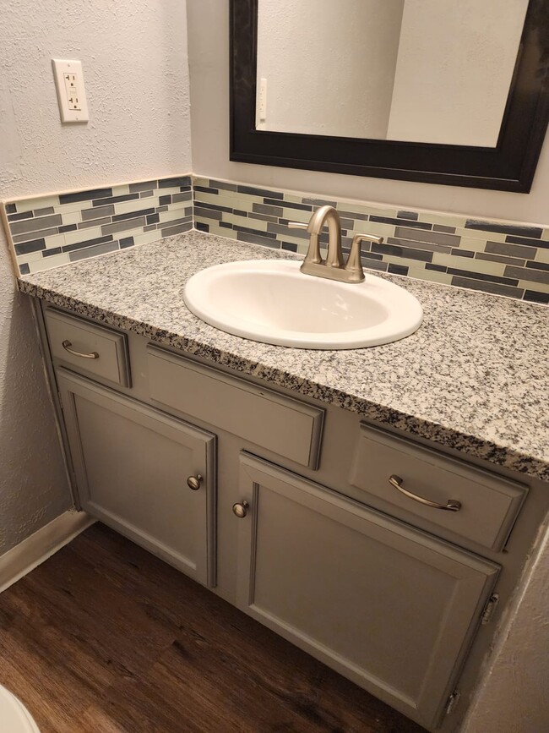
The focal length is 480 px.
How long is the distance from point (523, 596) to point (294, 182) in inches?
41.1

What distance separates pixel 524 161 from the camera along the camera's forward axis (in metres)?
0.93

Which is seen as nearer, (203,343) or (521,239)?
(203,343)

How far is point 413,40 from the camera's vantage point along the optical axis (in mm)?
963

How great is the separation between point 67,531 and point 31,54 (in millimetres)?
1209

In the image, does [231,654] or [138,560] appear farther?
[138,560]

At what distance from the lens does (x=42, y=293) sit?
40.5 inches

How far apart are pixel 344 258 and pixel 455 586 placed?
2.43 feet

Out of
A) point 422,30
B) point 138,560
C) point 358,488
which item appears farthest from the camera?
point 138,560

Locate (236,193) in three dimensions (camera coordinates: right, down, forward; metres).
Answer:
(-0.11, -0.47, 1.32)

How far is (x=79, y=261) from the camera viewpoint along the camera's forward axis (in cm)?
117

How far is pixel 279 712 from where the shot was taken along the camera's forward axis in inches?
42.2

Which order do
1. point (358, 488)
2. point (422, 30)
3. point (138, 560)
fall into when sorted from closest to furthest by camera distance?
point (358, 488) → point (422, 30) → point (138, 560)

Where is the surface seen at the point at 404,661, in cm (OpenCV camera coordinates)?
(24, 54, 89)

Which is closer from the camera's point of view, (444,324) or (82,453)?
(444,324)

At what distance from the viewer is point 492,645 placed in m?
0.75

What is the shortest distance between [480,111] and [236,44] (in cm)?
60

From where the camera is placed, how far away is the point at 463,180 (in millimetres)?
1004

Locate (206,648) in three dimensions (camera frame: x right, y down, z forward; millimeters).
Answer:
(-168, 694, 1187)

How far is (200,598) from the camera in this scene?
1304mm

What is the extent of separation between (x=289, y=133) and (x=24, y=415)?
96cm

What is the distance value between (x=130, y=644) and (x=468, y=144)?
1369mm

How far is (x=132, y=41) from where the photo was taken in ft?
3.66
